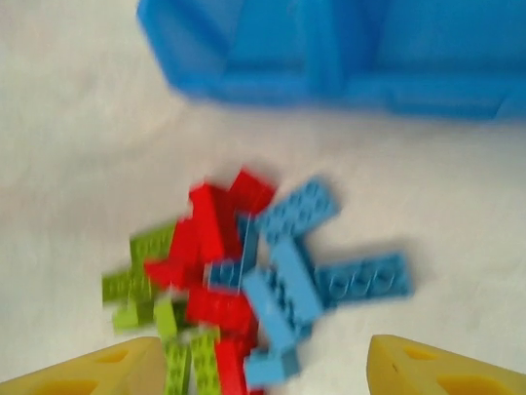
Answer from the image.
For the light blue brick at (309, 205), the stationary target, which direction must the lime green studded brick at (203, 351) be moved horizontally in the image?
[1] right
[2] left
1
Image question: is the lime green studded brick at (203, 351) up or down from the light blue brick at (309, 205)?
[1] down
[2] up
1
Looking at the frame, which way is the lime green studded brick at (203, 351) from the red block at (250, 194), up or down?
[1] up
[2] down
2
